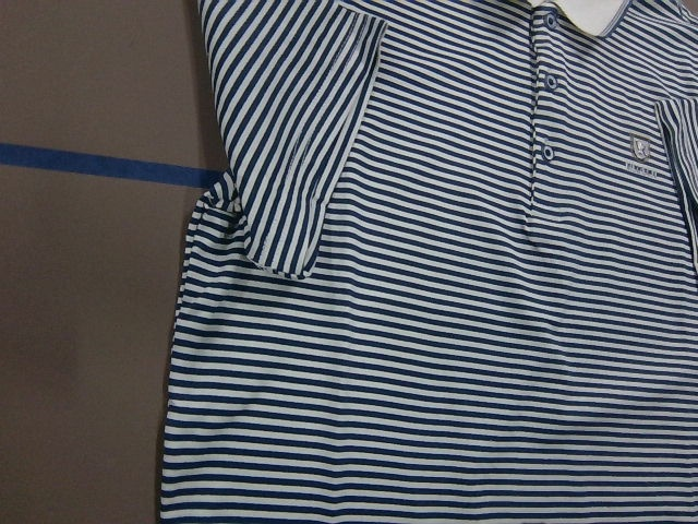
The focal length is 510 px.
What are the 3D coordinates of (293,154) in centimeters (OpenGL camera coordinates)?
(-3.0, 5.9, -27.0)

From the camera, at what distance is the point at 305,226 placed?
26.2 cm

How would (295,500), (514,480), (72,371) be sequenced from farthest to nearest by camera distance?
(514,480) → (295,500) → (72,371)

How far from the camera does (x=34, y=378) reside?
22.3cm

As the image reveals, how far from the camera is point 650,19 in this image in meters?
0.406

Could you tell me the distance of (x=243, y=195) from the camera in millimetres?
250

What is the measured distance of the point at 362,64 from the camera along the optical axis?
29.7cm

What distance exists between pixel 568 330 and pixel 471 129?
0.477 feet

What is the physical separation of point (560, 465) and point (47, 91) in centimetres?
35.2

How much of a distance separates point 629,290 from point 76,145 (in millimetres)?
355

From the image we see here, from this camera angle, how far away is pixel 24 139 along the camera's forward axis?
23.5 cm

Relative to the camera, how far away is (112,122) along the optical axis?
250 millimetres

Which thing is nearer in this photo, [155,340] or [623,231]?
[155,340]

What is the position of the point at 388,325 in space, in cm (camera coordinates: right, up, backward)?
(2.2, -3.4, -28.5)

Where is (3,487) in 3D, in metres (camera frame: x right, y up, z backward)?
(-0.147, -0.094, -0.214)

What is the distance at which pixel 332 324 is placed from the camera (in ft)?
0.893

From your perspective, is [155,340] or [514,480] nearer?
[155,340]

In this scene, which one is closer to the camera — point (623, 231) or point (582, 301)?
point (582, 301)

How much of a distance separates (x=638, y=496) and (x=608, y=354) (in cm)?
9.4

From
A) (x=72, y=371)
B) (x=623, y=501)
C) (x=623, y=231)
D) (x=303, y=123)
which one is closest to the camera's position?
(x=72, y=371)

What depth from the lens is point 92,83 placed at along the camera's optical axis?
9.79 inches

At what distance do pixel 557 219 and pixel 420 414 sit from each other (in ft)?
0.530

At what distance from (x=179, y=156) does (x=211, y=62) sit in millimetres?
52
